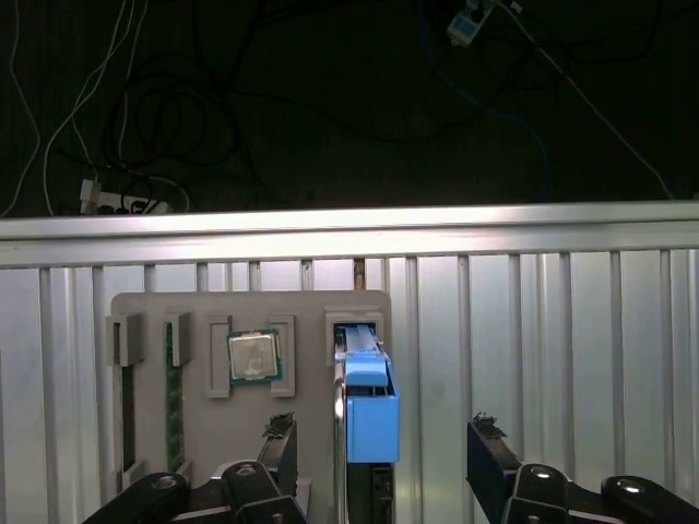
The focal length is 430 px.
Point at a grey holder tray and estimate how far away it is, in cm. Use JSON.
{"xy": [220, 318], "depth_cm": 31.0}
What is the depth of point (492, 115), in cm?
115.1
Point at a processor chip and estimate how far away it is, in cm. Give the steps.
Location: (253, 355)
Opposite edges: (228, 356), (278, 353)
Apparent span = √((278 - 228)² + (356 - 353)²) = 50 px
Real span ≈ 3.6 cm
Depth = focal length · real span / apparent span = 430 · 3.6 / 50 = 31.0 cm
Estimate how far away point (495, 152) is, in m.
1.154
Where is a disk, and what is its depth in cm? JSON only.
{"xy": [369, 420], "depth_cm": 17.1}
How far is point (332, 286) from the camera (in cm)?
32.8
